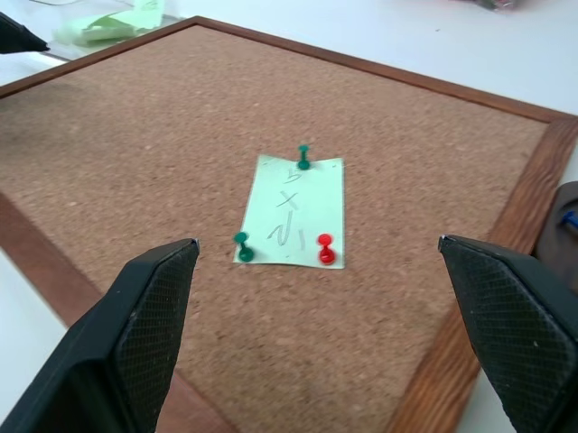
The spot at pixel 538,111 is at a depth of 241mm.
Judging by eye, the spot at pixel 77,193 is 201mm from the camera.
From where the picture was taken, the spot at pixel 191,160 is about 218mm away.
The depth at the spot at pixel 462,253 is 90mm.
